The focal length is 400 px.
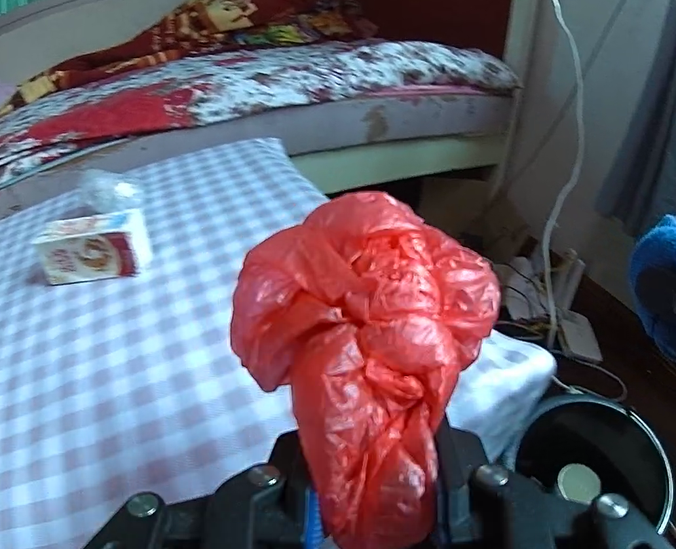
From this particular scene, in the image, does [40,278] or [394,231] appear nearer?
[394,231]

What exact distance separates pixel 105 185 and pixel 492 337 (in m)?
0.41

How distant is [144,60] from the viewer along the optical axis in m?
1.15

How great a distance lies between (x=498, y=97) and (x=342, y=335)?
99.6 cm

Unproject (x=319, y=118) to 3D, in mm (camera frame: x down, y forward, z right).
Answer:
(-290, 709, -39)

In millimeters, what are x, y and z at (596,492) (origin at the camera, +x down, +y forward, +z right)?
(303, 413, 356)

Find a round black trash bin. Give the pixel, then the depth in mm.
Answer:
(592, 474), 434 mm

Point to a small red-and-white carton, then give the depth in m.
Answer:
(94, 251), 0.305 m

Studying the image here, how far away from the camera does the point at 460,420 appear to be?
0.21 m

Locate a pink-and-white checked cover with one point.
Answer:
[29, 376]

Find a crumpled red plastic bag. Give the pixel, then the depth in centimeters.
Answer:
(369, 337), 9.1 centimeters

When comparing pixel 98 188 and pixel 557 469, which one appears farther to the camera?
pixel 557 469

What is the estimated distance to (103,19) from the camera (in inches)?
54.38

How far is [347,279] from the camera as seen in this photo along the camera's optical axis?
0.10 metres

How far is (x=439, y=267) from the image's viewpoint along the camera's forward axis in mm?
110

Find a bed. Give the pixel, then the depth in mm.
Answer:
[258,88], 646 mm

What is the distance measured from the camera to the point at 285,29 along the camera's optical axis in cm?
122.8

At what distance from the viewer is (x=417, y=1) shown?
3.584ft

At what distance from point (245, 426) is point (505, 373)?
163 millimetres

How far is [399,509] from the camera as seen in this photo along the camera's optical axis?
73 mm

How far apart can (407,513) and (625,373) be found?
0.95 m
